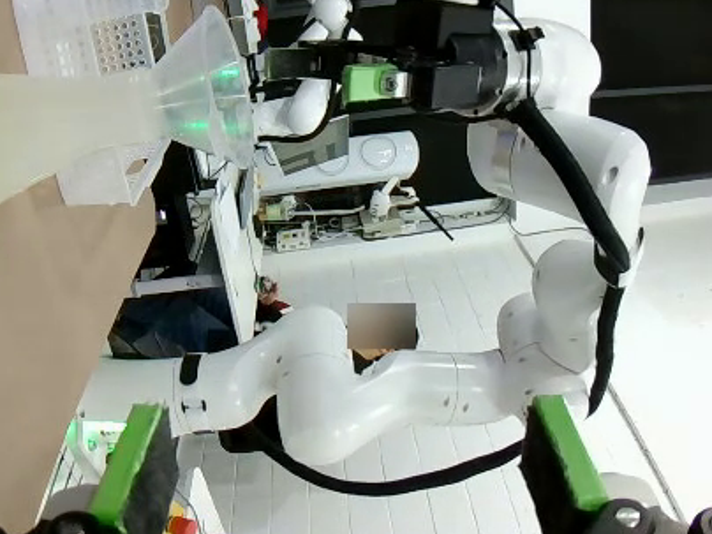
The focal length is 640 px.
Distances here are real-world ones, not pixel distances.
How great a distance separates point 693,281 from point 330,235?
2623 mm

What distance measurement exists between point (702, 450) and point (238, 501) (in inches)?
88.49

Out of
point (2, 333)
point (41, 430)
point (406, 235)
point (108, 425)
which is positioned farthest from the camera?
point (406, 235)

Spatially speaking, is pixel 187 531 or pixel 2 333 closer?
pixel 2 333

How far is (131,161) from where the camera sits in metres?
0.704

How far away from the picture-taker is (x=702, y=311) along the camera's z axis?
3574 millimetres

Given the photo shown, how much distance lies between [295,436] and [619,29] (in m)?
4.240

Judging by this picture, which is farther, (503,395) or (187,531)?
(187,531)

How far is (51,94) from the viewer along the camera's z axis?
0.342m

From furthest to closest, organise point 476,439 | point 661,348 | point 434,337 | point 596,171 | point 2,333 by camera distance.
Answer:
point 434,337 → point 661,348 → point 476,439 → point 596,171 → point 2,333

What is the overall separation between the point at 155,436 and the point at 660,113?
5.095 m

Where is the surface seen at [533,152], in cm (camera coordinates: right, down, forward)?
(15.8, -10.1, 54.9)

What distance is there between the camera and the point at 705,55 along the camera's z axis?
418.4 cm

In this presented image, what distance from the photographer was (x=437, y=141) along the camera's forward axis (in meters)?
4.466

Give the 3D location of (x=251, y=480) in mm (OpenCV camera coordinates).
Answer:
(-510, 1048, 2990)

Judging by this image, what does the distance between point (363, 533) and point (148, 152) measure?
2.369 meters

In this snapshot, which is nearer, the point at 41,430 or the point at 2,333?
the point at 2,333

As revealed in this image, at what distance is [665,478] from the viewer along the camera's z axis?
8.570 ft

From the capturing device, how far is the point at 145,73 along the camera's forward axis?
356 millimetres

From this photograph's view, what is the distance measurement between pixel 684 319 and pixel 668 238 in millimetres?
1013

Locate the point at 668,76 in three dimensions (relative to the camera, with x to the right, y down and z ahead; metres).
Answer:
(2.369, -1.412, 4.277)

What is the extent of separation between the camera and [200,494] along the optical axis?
3.923ft

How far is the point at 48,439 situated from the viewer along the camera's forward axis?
486mm
